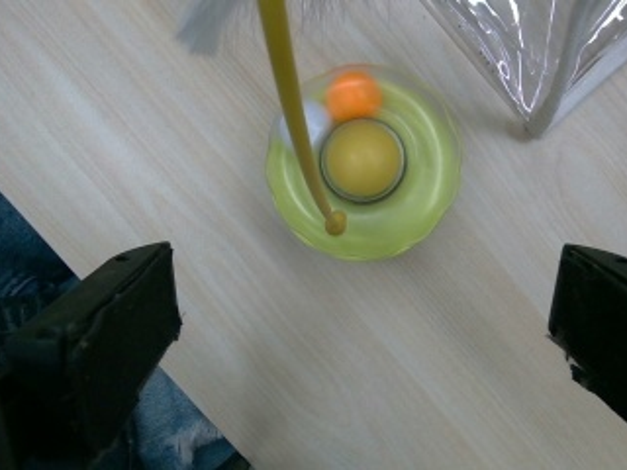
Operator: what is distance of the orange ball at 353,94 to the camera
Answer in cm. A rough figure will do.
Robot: 18 cm.
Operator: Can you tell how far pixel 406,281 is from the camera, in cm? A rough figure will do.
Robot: 24 cm.
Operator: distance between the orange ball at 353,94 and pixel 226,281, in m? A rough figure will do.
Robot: 0.13 m.
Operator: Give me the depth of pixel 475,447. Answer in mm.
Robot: 251 mm.
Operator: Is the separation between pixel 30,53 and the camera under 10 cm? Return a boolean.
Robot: False
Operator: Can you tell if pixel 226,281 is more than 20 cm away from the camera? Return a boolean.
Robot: True
